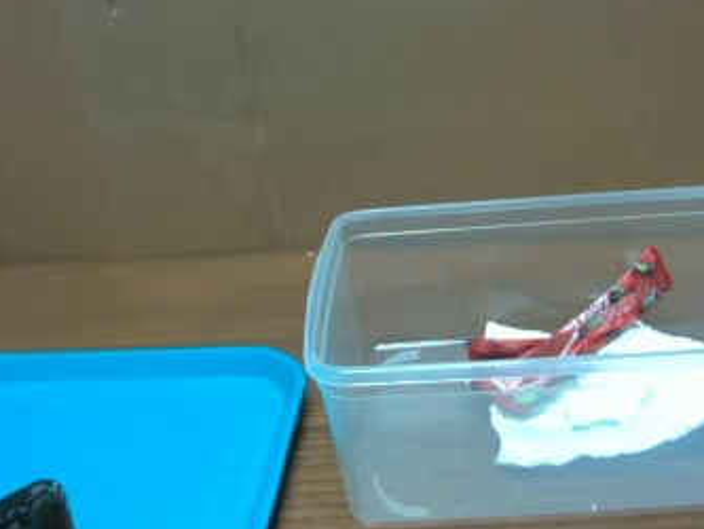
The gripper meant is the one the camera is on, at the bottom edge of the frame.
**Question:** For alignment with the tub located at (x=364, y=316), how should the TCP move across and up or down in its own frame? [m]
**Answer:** 0.025 metres to the left, then 0.151 metres down

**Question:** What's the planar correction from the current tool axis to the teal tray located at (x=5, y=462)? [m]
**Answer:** 0.231 metres to the left, then 0.197 metres down

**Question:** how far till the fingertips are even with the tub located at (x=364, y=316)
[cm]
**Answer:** About 33.7 centimetres

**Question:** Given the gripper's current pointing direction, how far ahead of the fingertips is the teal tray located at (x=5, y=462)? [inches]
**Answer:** About 9.5 inches

